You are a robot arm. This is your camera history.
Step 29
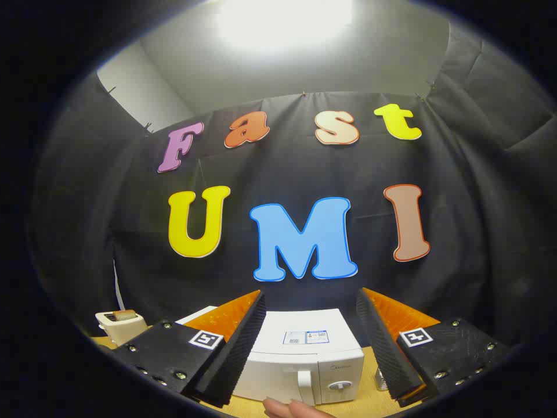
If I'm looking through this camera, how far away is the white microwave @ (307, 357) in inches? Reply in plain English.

Around 8.1 inches.

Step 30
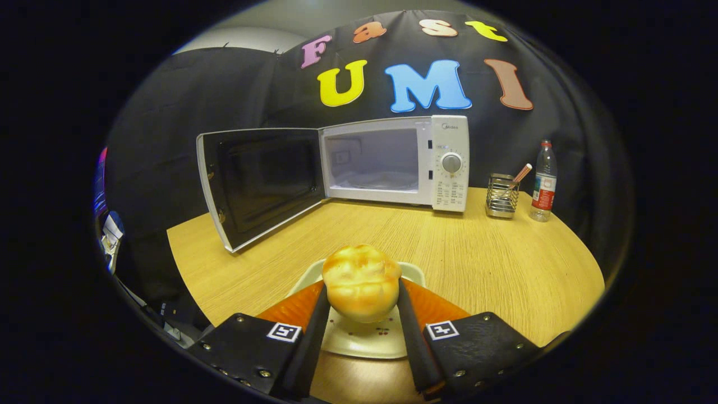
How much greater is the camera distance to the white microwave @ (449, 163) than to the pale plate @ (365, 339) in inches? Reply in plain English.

8.1 inches more distance.

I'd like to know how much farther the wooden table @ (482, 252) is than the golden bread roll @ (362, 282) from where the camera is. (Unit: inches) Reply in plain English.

5.3 inches, approximately.

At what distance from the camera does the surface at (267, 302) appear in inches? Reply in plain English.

7.1 inches.

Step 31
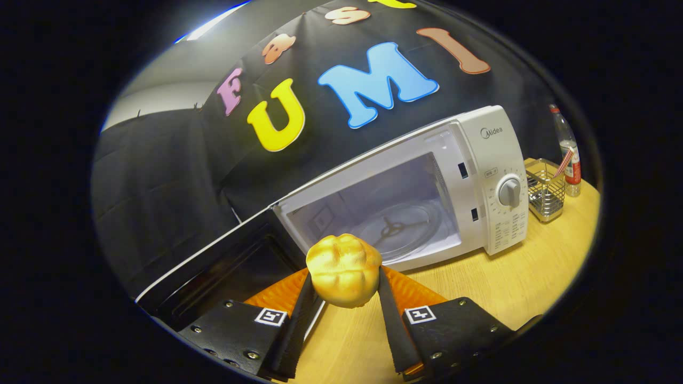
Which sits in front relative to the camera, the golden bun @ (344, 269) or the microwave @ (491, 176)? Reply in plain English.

The golden bun.

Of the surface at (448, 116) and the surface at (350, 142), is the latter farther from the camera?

Yes

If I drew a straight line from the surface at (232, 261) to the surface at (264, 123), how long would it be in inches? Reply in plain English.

Somewhere around 26.6 inches.

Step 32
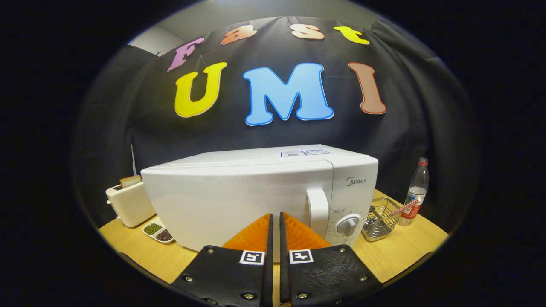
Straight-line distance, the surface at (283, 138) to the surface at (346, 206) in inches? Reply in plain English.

It comes to 14.8 inches.

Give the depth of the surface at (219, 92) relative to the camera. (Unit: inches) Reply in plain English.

Maybe 19.1 inches.

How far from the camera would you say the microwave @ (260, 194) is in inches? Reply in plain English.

Roughly 5.8 inches.

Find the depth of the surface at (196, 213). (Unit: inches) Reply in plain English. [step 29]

Approximately 26.9 inches.

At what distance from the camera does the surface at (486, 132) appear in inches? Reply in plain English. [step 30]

The camera is 20.0 inches from the surface at (486, 132).

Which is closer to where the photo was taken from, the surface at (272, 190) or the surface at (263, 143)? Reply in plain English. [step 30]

Looks like the surface at (263, 143).

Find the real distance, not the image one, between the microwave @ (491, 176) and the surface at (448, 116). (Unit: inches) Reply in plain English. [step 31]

Roughly 14.2 inches.

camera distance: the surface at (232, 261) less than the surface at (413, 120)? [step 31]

Yes

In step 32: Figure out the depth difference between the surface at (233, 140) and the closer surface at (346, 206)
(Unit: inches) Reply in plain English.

About 14.2 inches further away.

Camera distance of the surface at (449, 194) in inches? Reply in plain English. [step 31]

I'd estimate 8.2 inches.

